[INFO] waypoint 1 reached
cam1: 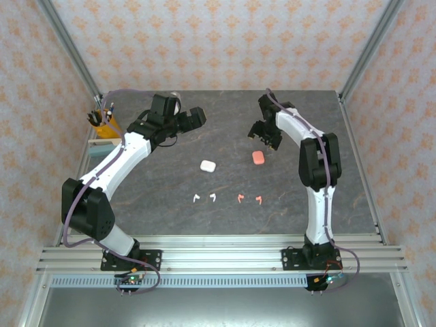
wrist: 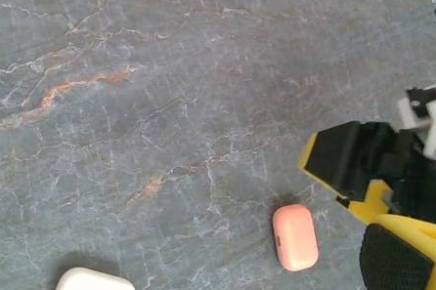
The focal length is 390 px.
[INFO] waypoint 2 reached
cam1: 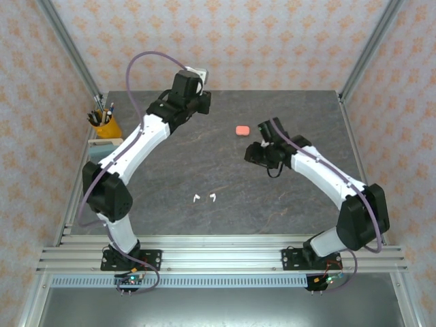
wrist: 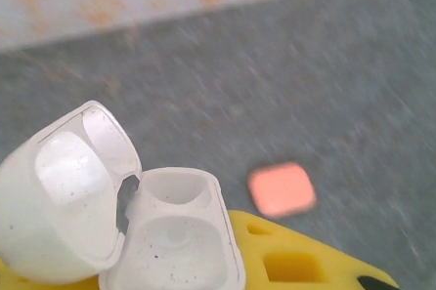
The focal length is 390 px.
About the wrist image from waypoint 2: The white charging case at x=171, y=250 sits 0.063 m from the camera.
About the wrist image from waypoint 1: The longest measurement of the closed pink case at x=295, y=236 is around 0.059 m.
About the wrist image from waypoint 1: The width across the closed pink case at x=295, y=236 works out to 0.040 m.
